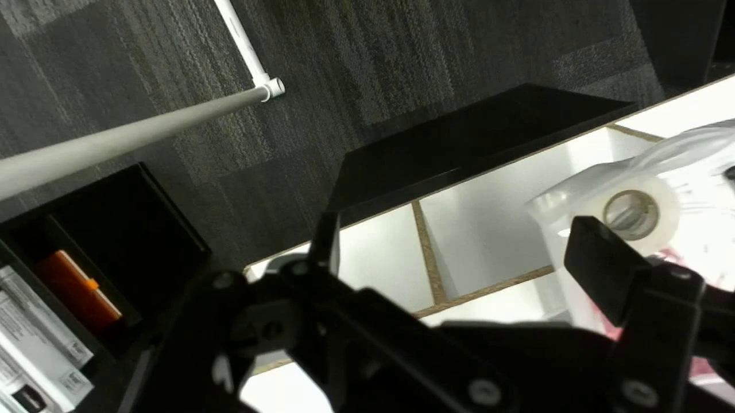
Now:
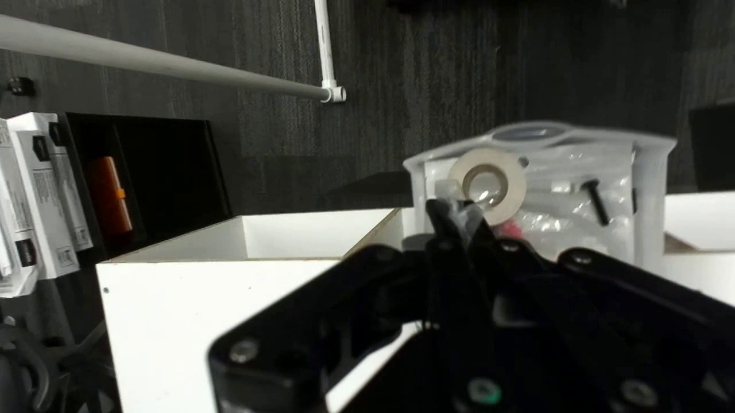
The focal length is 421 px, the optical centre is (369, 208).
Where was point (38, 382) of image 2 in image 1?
out of view
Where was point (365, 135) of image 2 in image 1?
[319, 120]
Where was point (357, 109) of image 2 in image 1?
[300, 95]
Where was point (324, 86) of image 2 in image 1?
[257, 84]
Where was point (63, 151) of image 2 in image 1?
[10, 271]
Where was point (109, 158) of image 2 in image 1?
[60, 252]
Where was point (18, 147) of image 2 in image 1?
out of view
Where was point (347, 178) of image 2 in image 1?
[315, 169]
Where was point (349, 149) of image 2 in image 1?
[307, 140]
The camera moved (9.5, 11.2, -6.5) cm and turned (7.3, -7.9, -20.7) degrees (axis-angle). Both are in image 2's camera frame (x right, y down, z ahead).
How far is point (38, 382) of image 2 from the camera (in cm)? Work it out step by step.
In image 1: out of view, so can't triangulate
Depth by eye ≈ 106.2 cm
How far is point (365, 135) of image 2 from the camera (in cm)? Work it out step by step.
In image 1: (319, 120)
Lens distortion: small
With the camera's turn undone = (319, 120) rotated by (-7.3, 7.9, 20.7) degrees = (401, 173)
Disparity in y = 173 - 135 = 38 px
Pixels from centre = 173 - 208 = -35 px
Depth = (focal length * move down - pixels from centre * move ahead) / disparity = (421 * 11.2 - (-35) * (-6.5)) / 38 = (4715.2 - 227.5) / 38 = 4487.7 / 38 = 118.1 cm
